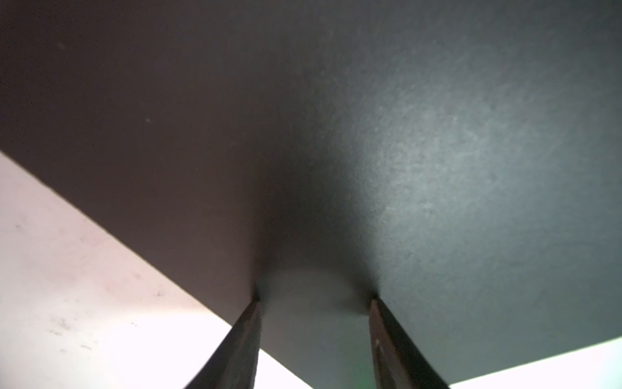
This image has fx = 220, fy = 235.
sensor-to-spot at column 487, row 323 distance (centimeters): 10.4
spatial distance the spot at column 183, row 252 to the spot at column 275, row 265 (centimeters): 3.4
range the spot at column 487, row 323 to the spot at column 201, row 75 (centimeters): 14.9
